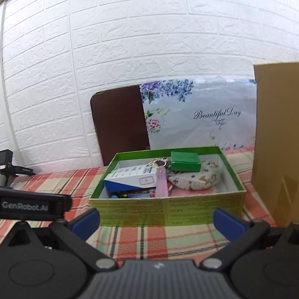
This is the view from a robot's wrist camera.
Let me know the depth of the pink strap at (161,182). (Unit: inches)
14.0

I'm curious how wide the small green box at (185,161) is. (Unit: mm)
60

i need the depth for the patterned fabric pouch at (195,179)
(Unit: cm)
33.7

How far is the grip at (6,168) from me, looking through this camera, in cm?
46.6

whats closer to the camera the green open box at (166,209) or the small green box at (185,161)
green open box

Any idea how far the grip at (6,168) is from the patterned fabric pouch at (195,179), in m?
0.615

